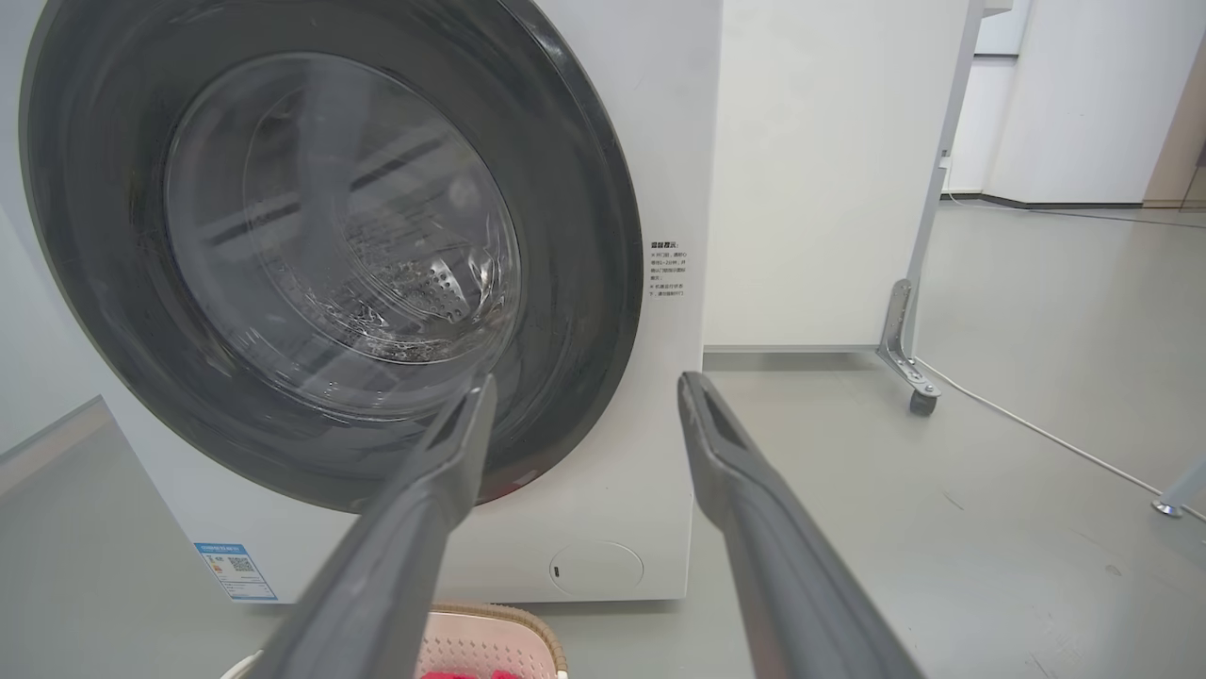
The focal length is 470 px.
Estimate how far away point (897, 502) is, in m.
0.77
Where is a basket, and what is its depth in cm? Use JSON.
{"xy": [483, 637], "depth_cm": 49.0}
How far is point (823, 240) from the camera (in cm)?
101.5
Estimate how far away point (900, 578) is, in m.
0.64
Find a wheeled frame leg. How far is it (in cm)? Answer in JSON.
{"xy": [889, 352], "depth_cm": 111.2}
